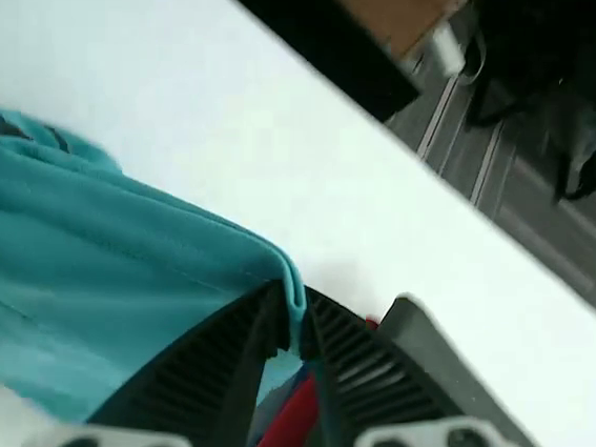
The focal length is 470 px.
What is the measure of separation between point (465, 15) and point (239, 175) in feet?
5.376

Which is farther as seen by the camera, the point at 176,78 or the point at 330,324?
the point at 176,78

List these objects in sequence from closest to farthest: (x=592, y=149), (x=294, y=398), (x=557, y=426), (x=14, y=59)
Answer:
(x=294, y=398)
(x=14, y=59)
(x=557, y=426)
(x=592, y=149)

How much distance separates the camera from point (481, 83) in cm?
164.7

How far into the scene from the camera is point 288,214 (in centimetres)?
35.5

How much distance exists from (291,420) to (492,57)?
65.95 inches

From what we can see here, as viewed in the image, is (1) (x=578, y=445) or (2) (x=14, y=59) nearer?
(2) (x=14, y=59)

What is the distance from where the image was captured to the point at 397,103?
1.038 meters

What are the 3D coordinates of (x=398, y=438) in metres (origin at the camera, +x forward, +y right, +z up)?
(0.074, 0.016, -0.034)

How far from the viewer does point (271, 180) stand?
0.358m

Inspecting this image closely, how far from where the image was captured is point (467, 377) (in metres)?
0.284

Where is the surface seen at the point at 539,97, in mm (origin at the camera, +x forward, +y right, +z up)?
(1445, 746, 390)

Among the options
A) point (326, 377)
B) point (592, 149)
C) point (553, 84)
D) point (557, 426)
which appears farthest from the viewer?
point (592, 149)

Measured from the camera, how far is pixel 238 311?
0.382 ft

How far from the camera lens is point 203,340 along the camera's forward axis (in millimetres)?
105

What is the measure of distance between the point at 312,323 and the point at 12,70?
0.943 ft

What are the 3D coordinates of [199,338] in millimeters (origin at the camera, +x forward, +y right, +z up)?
(105, -22, -25)

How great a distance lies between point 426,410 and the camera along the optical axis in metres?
0.084

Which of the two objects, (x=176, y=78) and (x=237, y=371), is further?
(x=176, y=78)

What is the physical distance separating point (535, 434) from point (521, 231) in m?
1.281

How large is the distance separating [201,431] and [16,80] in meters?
0.300

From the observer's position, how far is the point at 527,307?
1.413ft

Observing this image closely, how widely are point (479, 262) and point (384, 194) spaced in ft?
0.367
